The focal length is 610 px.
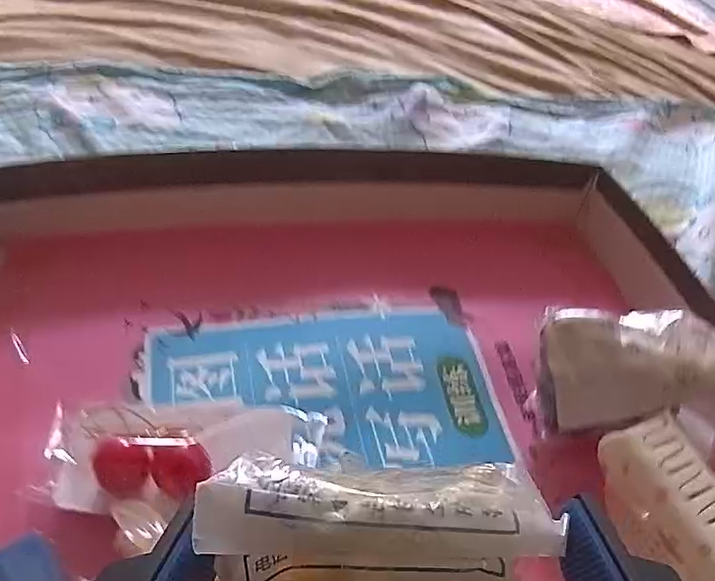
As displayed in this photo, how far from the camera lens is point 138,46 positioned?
0.41 m

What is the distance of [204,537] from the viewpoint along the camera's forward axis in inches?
3.62

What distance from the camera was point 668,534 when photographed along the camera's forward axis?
148 mm

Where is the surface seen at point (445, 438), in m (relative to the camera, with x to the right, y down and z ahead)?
(0.029, 0.049, 0.196)

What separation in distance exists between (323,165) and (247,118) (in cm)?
10.5

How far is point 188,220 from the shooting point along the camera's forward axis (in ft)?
0.84

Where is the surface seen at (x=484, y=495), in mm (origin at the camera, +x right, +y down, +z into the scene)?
(23, 37, 105)

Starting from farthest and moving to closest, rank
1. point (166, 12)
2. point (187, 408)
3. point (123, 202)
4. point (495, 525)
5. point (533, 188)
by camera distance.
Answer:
1. point (166, 12)
2. point (533, 188)
3. point (123, 202)
4. point (187, 408)
5. point (495, 525)

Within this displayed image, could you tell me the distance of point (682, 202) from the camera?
0.34 metres

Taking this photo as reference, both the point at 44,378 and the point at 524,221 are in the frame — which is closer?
the point at 44,378

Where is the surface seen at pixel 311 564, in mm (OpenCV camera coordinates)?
(-8, 46, 95)

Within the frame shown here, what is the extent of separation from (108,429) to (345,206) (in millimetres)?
147

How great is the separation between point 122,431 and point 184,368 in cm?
3.7

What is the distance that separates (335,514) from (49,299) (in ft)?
0.57

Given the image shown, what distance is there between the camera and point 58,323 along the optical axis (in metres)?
0.21

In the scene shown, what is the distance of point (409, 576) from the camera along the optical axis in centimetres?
9.7

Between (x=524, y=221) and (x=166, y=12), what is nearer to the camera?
(x=524, y=221)

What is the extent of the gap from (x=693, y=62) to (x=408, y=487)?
28.81 inches

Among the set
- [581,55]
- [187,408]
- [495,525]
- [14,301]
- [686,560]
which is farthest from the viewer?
[581,55]

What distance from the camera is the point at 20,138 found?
303 millimetres

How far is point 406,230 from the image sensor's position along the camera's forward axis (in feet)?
0.91

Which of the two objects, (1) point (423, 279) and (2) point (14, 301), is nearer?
(2) point (14, 301)
